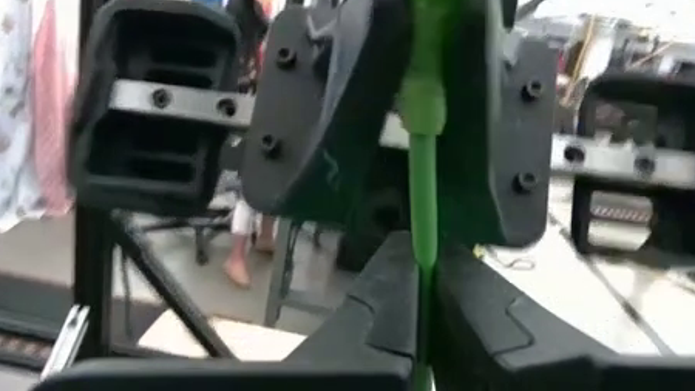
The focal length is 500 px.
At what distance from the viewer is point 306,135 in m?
0.14

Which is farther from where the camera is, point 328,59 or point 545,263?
point 545,263

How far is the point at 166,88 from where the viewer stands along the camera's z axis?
6.16 inches

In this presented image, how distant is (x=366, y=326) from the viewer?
2.62 inches

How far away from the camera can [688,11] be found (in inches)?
175.38

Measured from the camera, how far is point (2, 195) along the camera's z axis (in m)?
2.67

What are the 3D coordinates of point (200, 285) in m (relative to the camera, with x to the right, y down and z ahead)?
(-0.648, 0.391, 2.244)

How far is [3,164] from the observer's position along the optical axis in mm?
2647

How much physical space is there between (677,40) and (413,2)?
5.59 metres

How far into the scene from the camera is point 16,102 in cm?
264.7

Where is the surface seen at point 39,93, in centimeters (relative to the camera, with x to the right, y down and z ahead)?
(-167.9, -55.7, 274.0)

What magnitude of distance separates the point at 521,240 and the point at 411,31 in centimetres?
6.3

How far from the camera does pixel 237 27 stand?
16.0cm

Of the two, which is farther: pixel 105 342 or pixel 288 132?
pixel 105 342

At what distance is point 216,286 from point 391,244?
2266 millimetres

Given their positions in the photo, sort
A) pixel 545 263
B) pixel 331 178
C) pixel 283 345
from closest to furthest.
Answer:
pixel 331 178, pixel 283 345, pixel 545 263

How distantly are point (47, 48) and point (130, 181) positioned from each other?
3.06 metres

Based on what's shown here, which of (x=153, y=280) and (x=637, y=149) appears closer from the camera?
(x=637, y=149)

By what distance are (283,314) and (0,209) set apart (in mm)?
1714

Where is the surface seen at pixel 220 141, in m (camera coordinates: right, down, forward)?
(-0.041, -0.018, 0.163)

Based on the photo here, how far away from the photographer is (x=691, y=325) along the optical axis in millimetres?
2804

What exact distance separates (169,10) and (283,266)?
186.7cm

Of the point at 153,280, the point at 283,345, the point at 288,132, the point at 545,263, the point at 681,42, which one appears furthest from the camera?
the point at 681,42
